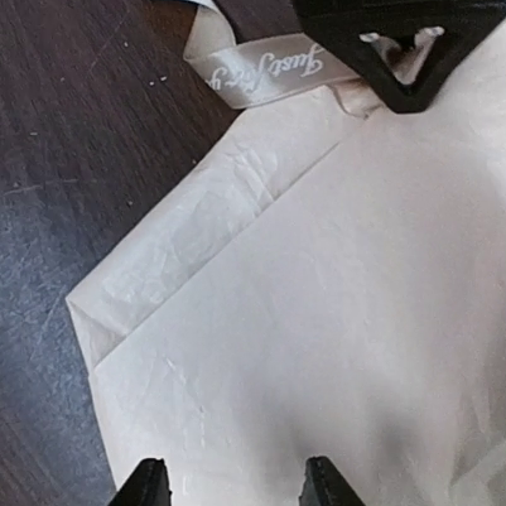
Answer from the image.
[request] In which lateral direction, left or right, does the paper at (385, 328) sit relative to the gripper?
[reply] The paper? right.
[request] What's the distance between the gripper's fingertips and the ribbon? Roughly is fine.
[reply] That's about 6 inches.
